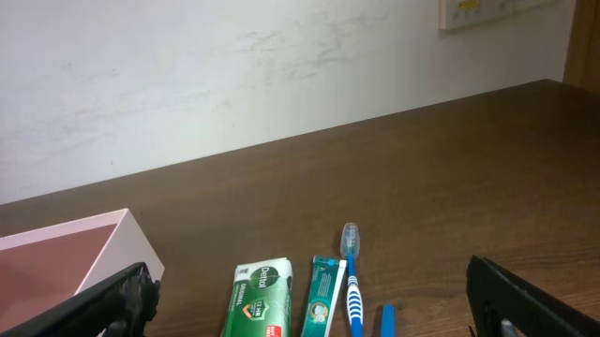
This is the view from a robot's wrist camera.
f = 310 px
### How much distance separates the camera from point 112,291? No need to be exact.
Roughly 3 inches.

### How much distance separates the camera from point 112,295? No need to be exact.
Roughly 3 inches.

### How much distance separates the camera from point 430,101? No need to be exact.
Roughly 25 inches.

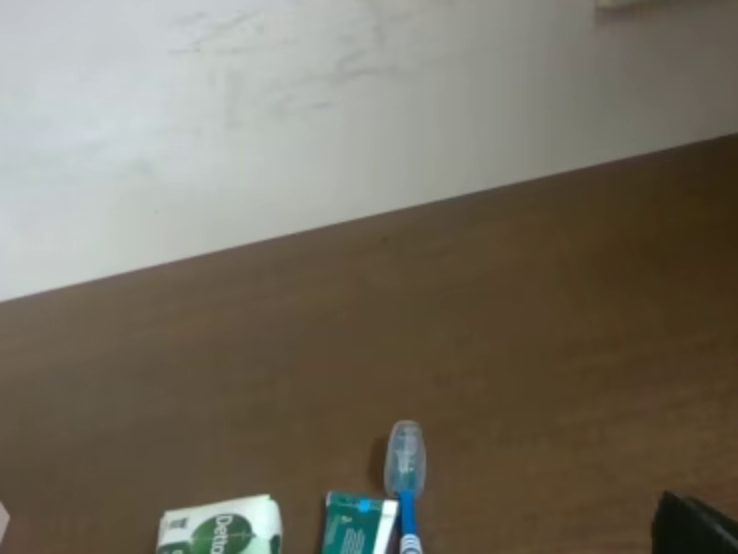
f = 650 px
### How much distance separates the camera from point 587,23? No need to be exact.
Roughly 24 inches.

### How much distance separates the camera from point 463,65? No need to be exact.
Roughly 23 inches.

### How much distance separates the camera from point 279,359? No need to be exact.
Roughly 17 inches.

